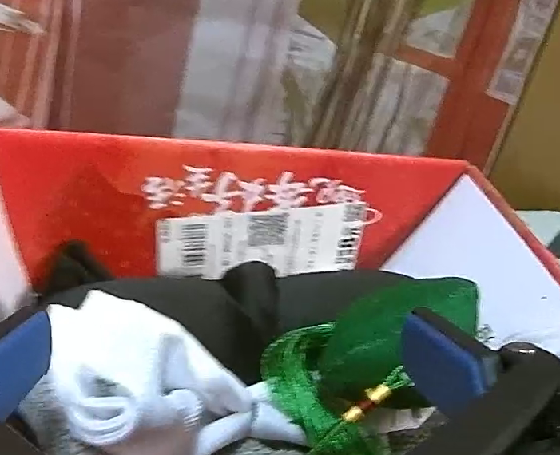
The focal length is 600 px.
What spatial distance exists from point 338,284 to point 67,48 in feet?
1.115

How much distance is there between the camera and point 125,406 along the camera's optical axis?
166 millimetres

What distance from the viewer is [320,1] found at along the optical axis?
54.5cm

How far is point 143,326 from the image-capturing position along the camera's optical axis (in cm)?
19.8

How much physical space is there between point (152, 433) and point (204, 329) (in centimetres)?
11.6

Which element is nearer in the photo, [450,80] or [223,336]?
[223,336]

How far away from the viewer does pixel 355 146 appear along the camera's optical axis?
2.162ft

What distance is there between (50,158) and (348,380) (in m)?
0.186

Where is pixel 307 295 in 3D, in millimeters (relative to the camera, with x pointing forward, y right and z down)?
(331, 15, 38)

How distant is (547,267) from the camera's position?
1.047 ft

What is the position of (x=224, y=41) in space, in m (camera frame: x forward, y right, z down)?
(0.548, -0.051, -0.176)

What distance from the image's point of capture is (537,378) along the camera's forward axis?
0.091 m

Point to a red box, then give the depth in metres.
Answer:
[395,194], 0.381 metres

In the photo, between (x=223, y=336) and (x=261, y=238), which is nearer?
(x=223, y=336)

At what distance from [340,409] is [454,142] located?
0.512 meters

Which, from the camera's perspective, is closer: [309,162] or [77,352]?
[77,352]

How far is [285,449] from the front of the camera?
0.234 m

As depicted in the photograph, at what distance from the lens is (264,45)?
22.10 inches
